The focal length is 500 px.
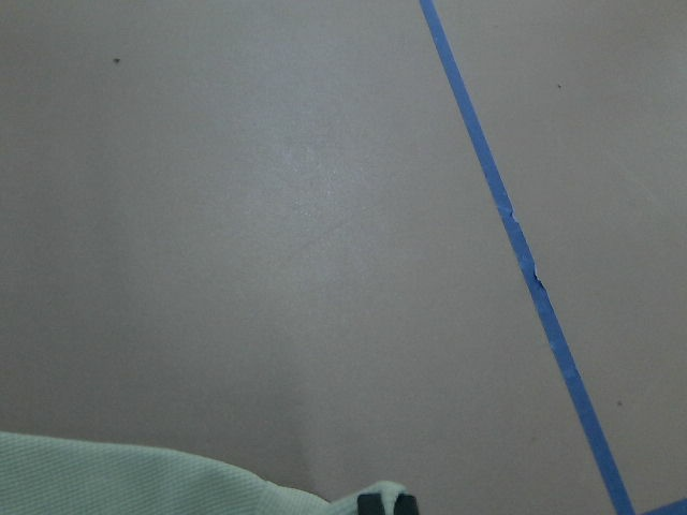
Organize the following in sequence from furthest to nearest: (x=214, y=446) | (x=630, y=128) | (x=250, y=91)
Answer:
(x=630, y=128), (x=250, y=91), (x=214, y=446)

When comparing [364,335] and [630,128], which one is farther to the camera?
[630,128]

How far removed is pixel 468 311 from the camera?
0.277 metres

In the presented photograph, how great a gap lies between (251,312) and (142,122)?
134mm

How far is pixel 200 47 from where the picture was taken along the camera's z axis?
1.049 ft

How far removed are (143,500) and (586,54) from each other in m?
0.402

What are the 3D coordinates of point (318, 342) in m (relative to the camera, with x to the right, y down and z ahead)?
(-0.014, 0.045, 0.258)

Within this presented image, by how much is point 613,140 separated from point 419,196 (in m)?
0.152

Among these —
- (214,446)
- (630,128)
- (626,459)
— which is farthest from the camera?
(630,128)

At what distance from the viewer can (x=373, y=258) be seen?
28.1 centimetres

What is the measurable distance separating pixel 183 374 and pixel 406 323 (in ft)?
0.385

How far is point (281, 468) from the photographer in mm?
232

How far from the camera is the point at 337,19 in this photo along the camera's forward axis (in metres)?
0.346

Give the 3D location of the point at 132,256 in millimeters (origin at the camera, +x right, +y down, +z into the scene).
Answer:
(-111, 1, 260)

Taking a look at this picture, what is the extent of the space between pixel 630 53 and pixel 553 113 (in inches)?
3.91

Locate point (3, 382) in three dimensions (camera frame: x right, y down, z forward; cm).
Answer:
(-15.7, 5.8, 22.7)

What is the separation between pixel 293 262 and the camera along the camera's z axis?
0.273 metres

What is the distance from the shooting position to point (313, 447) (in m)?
0.238

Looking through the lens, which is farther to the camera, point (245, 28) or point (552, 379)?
point (245, 28)

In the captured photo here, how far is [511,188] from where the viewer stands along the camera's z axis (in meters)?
0.313

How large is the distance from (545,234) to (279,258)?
163mm

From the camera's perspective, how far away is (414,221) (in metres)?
0.294

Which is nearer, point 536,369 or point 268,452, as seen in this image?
point 268,452
